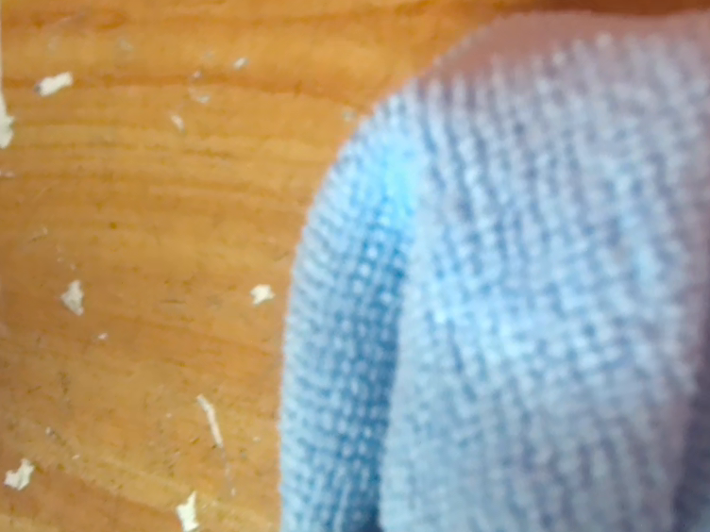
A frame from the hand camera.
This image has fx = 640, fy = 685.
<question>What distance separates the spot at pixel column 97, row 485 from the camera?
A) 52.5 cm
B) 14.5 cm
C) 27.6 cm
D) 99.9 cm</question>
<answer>B</answer>
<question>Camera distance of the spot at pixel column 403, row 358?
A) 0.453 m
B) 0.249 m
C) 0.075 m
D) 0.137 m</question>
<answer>C</answer>
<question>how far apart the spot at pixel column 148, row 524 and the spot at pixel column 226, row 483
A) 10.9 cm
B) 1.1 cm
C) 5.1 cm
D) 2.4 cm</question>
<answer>D</answer>
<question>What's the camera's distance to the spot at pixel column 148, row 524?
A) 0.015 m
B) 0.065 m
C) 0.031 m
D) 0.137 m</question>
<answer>D</answer>
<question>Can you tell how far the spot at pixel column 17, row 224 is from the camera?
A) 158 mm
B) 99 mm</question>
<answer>A</answer>
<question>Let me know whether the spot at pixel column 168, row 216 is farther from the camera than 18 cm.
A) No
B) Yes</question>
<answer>A</answer>
